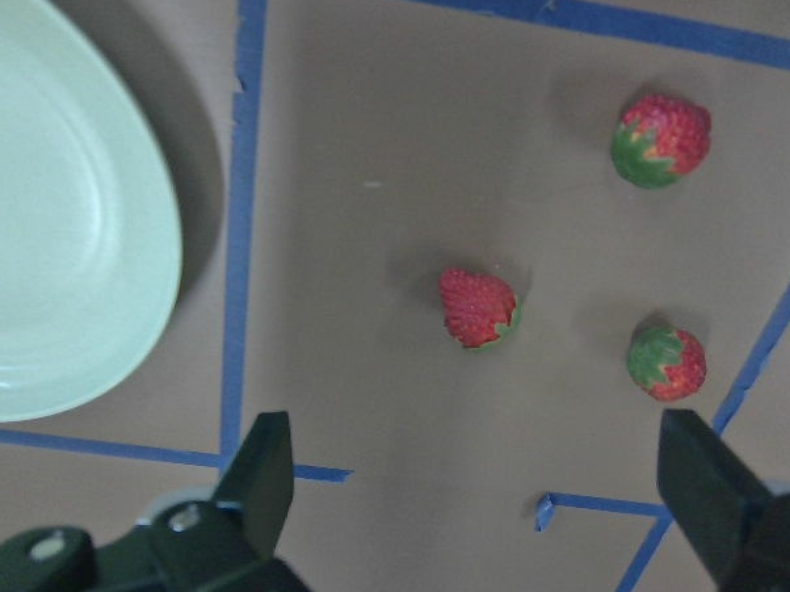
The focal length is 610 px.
### 0.039 metres forward along the gripper axis — would that still leave it short of the strawberry at pixel x=662, y=135? Format: JSON
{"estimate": true}

### the 3d offset from hand to the plate at pixel x=91, y=240 in hand frame
Give it in m. Format: JSON Count right and up and forward as positive.
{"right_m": -0.147, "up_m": 0.035, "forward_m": 0.089}

### On which side, left or right, of the fingers is the strawberry at pixel x=662, y=135? Format: JSON
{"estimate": "right"}

